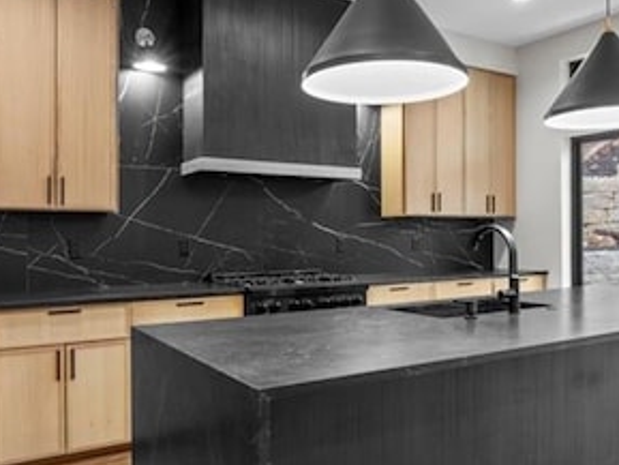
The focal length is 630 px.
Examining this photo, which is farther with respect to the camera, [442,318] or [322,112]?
[322,112]

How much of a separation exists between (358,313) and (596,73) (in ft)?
5.09

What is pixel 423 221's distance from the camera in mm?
5599

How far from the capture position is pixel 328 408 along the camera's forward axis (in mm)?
1866

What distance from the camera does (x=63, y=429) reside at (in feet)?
11.0

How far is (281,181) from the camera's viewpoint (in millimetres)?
4769

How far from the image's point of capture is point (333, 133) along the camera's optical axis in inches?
176

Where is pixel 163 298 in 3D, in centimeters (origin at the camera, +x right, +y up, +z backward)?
(-82, -38, -361)

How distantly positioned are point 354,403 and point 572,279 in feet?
13.7

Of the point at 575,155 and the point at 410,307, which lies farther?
the point at 575,155

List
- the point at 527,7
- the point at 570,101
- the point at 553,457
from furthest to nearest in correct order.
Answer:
the point at 527,7 > the point at 570,101 > the point at 553,457

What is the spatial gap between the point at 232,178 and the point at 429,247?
6.66ft

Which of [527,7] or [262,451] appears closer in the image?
[262,451]

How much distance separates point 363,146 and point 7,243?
280cm

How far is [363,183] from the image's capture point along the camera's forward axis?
5260 millimetres

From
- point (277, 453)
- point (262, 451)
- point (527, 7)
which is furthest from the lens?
point (527, 7)

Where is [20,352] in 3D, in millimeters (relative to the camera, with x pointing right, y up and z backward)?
(-1466, -616, -3244)

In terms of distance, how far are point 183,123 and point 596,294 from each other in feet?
9.11

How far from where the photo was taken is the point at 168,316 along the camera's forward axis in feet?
11.9

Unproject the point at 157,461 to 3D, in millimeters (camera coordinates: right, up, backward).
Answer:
(-500, -760, -2077)

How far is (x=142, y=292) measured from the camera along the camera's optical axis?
363 cm

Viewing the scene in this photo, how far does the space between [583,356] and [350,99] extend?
1.42m

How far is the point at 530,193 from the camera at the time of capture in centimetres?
570
